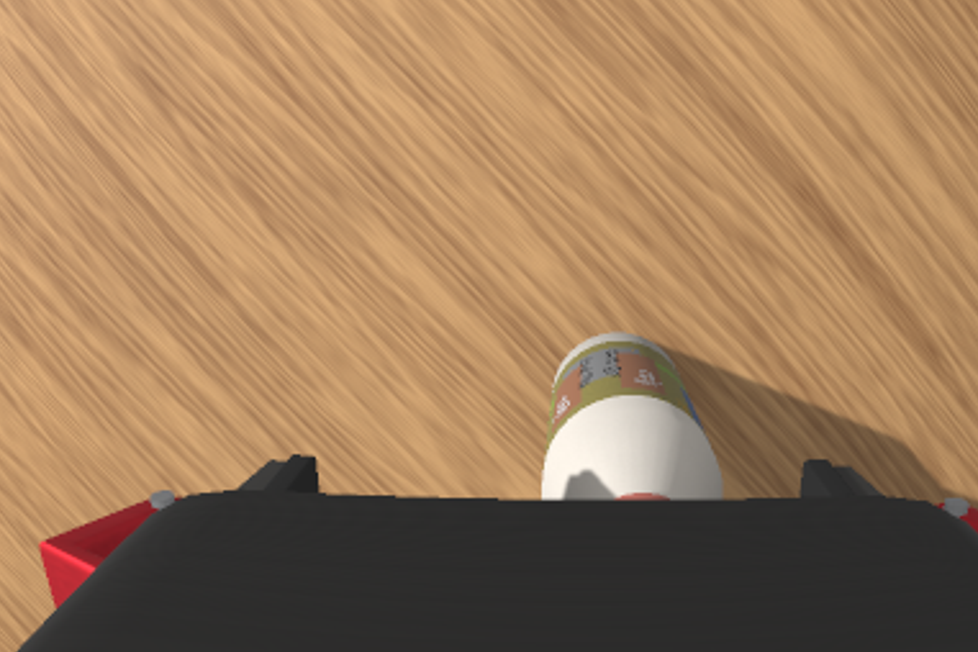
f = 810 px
> how far forward along the gripper's pointing direction is the bottle relative to the finger tips
Roughly 5.9cm.
> quick one: wrist camera frame, up or down for the fingers to point at pixel (866, 65)
Up, in the camera frame.
> Determine whether the gripper is lined up with the bottle to a tolerance of 3.3cm. (Y/N)
Y
